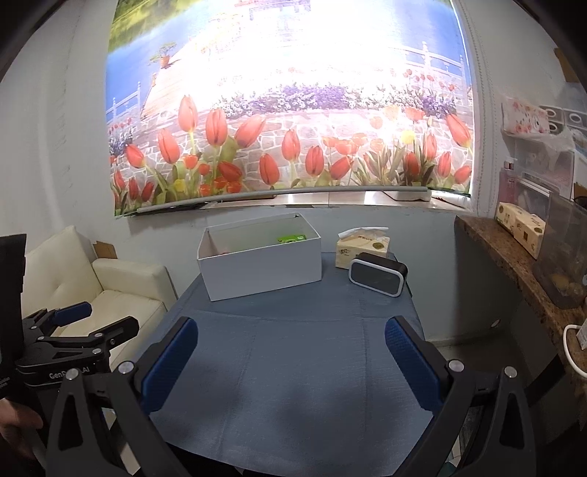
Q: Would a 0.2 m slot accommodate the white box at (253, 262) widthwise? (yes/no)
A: no
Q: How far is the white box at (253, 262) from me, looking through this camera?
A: It's roughly 499 mm from the lens.
